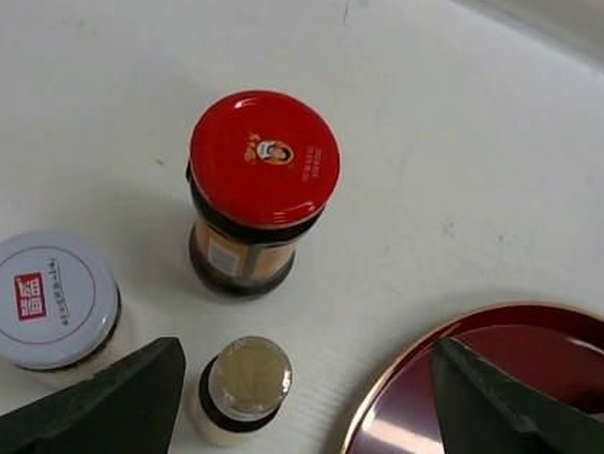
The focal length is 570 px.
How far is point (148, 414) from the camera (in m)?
0.123
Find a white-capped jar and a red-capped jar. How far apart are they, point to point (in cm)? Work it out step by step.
White-capped jar: pixel (42, 301), depth ≈ 24.4 cm
Red-capped jar: pixel (265, 156), depth ≈ 24.4 cm
Gap in the image plane ≈ 11.5 cm
Depth gap = 24.4 - 24.4 = 0.0 cm
Straight-line distance = √(gap in the image plane² + depth gap²) = √(11.5² + 0.0²) = 11.5 cm
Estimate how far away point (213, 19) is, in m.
0.419
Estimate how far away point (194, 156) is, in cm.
23.7
